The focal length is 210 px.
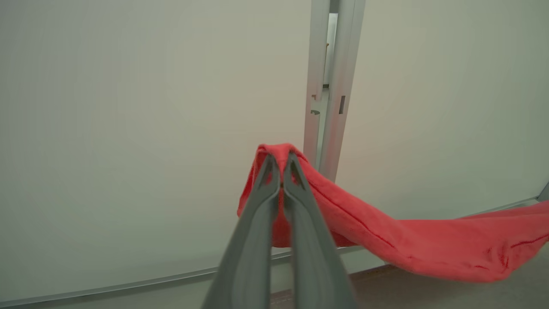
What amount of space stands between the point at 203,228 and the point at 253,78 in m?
0.346

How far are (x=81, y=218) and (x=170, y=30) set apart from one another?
0.406 m

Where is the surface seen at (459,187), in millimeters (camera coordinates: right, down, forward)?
(503, 107, 549)

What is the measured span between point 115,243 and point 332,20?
0.613 metres

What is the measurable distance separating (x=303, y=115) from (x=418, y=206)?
0.430 metres

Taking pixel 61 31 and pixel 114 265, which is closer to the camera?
pixel 61 31

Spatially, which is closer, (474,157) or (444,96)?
(444,96)

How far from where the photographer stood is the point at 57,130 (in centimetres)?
32.2

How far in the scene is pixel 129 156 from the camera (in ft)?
1.190

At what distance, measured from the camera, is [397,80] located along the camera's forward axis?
377 millimetres

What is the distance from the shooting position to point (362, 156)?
44.2 centimetres

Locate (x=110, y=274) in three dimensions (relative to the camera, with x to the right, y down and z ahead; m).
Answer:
(-0.397, 0.310, 0.488)

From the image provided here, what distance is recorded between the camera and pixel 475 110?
1.448 ft

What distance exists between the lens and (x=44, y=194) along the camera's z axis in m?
0.365

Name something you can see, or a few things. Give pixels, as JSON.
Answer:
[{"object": "garment", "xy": [429, 245]}]

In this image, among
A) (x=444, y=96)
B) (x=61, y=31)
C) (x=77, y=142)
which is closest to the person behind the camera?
(x=61, y=31)

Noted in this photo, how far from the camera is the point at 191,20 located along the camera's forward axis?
291 millimetres

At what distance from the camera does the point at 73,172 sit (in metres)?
0.357
